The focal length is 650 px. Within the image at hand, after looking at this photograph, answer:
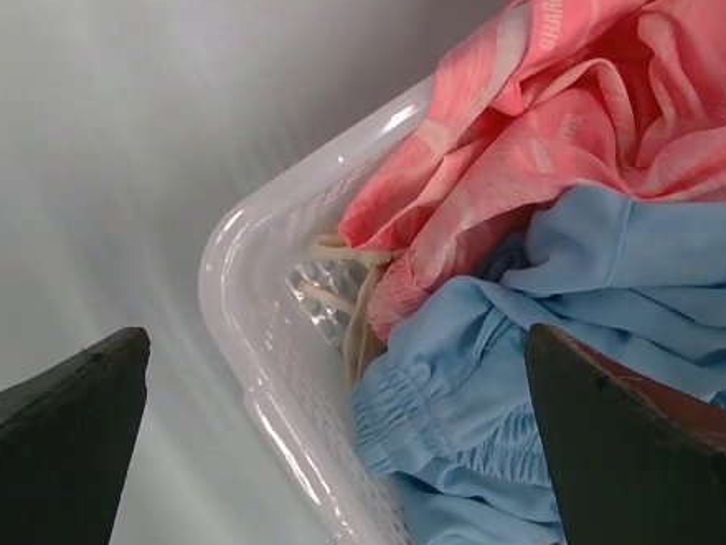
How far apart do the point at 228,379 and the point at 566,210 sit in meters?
0.192

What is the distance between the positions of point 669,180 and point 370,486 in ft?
0.603

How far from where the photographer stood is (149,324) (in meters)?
0.329

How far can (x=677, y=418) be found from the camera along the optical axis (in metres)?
0.092

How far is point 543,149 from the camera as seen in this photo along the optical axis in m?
0.269

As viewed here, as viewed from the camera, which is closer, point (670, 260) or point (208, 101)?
point (670, 260)

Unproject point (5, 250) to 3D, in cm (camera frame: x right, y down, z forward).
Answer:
(-17.5, -1.1, 30.8)

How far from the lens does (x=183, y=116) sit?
33.0 cm

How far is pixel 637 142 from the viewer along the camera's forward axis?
280 millimetres

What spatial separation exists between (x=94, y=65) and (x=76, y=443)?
0.261 meters

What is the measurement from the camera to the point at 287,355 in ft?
0.889

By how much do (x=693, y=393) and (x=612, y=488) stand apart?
0.198 meters

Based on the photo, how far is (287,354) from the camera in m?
0.273

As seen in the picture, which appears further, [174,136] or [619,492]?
[174,136]

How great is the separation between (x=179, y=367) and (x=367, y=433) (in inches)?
4.16

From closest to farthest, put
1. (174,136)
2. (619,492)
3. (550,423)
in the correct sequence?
1. (619,492)
2. (550,423)
3. (174,136)

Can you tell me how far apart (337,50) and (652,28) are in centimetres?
15.8

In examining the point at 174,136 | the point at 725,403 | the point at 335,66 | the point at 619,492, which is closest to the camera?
the point at 619,492

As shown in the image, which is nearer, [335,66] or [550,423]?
[550,423]

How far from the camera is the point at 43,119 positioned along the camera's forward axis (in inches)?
12.23

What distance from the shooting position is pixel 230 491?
34.4cm

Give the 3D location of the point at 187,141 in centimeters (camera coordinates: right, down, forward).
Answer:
(-9.1, -6.8, 33.1)

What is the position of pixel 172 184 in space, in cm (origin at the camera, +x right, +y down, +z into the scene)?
(-9.9, -4.6, 33.0)
